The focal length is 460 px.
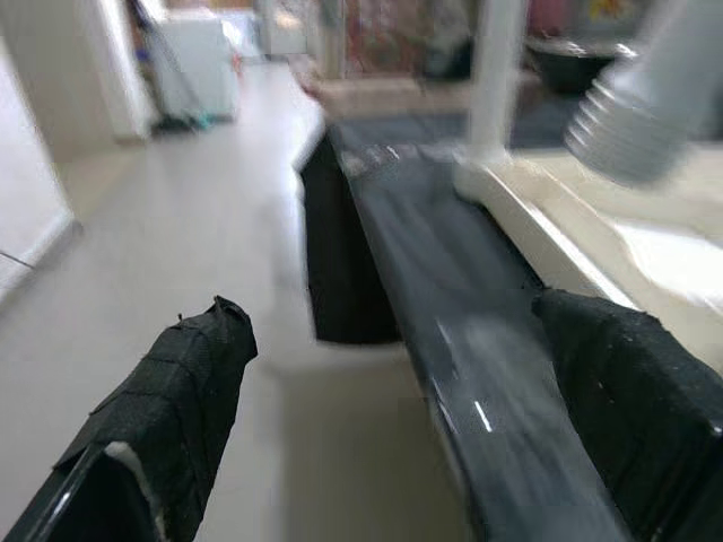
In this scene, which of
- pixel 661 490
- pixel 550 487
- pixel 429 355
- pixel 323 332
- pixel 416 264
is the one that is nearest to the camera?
pixel 661 490

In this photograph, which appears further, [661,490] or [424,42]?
[424,42]

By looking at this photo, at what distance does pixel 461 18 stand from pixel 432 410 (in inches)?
41.86

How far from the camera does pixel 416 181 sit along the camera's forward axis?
50.9 cm

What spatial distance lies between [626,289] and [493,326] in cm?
10.3

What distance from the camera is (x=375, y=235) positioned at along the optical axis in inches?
16.57

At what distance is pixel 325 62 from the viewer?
43.27 inches

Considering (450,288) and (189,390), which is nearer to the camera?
(189,390)

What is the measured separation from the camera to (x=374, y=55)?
3.556 feet

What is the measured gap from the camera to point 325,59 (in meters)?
1.09

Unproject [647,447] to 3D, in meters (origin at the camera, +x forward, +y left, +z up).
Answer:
(0.069, -0.043, -0.027)

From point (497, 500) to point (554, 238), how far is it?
0.20 m

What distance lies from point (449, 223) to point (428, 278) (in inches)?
3.72

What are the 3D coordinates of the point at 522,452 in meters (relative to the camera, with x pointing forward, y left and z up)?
(0.209, -0.071, -0.083)

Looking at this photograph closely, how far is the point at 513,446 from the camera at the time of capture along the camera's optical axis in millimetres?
213

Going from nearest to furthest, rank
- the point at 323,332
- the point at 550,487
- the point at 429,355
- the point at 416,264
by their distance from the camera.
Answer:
the point at 550,487 < the point at 429,355 < the point at 416,264 < the point at 323,332

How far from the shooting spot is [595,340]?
82 millimetres

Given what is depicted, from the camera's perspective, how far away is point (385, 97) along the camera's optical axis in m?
1.11

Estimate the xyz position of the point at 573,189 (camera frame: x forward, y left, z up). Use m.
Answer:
(0.421, -0.190, 0.075)

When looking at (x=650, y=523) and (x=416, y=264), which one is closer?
(x=650, y=523)

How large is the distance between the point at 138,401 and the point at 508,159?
449 mm

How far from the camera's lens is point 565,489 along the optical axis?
0.633 feet

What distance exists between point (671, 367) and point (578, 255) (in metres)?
0.31
